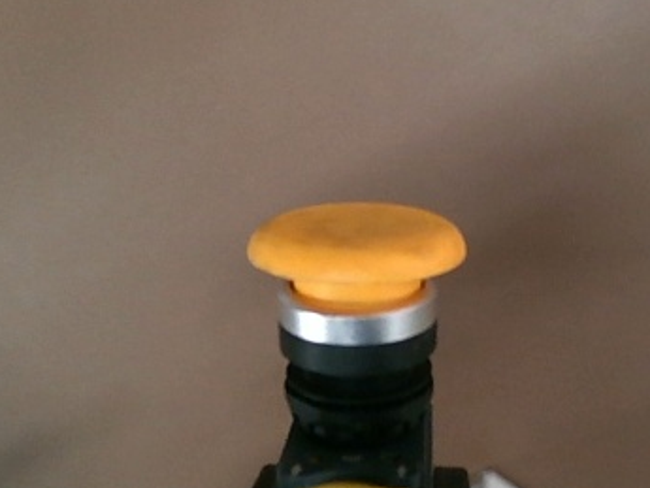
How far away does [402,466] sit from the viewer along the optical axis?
130mm

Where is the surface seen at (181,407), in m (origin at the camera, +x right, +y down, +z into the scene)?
(-0.114, 0.133, 0.608)

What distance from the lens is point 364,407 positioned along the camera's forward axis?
13.2cm

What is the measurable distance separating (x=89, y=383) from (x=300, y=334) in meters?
0.537

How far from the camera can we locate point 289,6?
489 millimetres

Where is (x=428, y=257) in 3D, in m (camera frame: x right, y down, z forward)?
(0.019, 0.002, 0.130)

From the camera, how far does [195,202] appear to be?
1.805ft

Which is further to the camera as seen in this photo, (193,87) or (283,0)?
(193,87)

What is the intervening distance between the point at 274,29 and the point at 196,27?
0.055m

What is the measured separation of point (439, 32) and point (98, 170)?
272mm

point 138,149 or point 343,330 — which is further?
point 138,149

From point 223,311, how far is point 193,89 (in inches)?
6.57

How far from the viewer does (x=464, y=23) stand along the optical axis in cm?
46.0

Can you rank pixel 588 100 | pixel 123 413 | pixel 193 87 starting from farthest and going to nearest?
pixel 123 413
pixel 193 87
pixel 588 100

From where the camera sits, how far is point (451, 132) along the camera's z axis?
1.584 feet

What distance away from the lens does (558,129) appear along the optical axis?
1.516 ft

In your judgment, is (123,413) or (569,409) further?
(123,413)

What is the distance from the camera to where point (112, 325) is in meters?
0.602

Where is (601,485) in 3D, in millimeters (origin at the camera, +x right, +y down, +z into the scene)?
(208, 182, 526)

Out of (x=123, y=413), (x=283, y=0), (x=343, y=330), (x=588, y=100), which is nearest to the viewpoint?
(x=343, y=330)

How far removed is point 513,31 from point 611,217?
0.139 m

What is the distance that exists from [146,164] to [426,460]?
454mm

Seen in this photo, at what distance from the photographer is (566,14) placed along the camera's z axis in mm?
441
